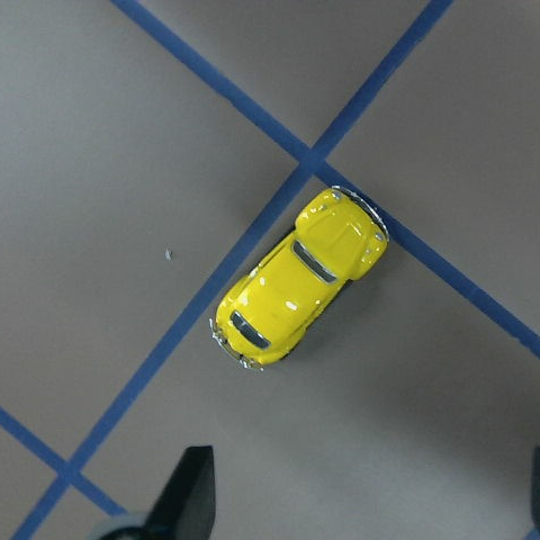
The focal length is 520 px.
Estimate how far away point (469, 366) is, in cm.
30.3
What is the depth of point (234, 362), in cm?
31.1
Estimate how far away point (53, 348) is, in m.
0.32
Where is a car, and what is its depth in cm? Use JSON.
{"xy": [338, 241], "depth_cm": 26.9}
